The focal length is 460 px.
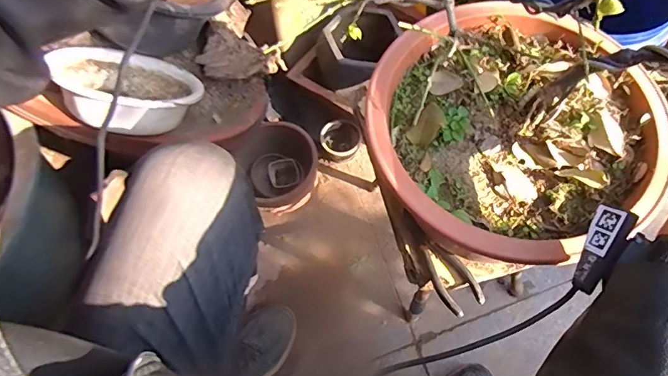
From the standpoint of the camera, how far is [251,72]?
0.836 metres

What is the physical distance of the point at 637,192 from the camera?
0.404 meters

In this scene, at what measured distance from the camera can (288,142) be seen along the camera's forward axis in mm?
946

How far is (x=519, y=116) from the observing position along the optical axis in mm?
467

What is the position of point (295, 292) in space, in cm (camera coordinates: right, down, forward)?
(-7.1, 20.2, 91.1)

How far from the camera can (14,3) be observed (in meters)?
0.279

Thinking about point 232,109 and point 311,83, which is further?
point 311,83

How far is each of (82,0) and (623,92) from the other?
484 mm

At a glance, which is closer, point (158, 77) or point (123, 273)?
point (123, 273)

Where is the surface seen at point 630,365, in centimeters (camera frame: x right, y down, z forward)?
(18.2, 10.9, 25.6)

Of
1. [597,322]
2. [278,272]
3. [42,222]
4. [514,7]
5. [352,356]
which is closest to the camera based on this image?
[597,322]

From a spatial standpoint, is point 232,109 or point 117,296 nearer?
point 117,296

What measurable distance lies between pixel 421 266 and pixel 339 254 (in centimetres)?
37.0

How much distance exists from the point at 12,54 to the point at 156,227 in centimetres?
23.9

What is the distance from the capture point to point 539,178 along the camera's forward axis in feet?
1.450

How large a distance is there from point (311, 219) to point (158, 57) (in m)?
0.405

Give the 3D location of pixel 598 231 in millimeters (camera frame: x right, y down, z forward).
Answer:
(202, 33, 324)

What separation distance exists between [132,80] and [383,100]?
0.527 meters

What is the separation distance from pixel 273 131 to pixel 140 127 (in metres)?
0.265

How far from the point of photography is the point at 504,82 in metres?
0.487

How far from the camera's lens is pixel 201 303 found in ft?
1.725

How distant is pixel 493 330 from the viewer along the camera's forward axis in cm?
83.1

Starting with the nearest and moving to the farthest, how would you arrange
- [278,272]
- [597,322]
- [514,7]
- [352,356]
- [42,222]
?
[597,322] → [514,7] → [42,222] → [352,356] → [278,272]
